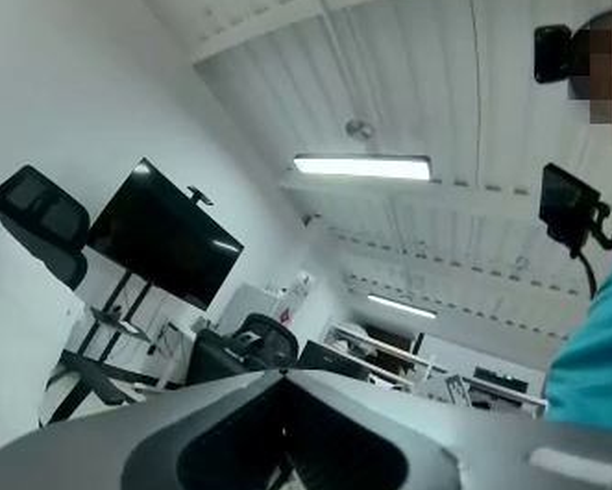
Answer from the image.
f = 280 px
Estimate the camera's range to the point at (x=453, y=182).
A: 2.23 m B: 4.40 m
A
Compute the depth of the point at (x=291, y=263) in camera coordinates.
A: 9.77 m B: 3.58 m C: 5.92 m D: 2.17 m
B
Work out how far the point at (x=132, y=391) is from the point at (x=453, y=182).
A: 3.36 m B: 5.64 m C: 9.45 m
A
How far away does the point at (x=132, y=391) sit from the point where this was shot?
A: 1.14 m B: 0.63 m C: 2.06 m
C
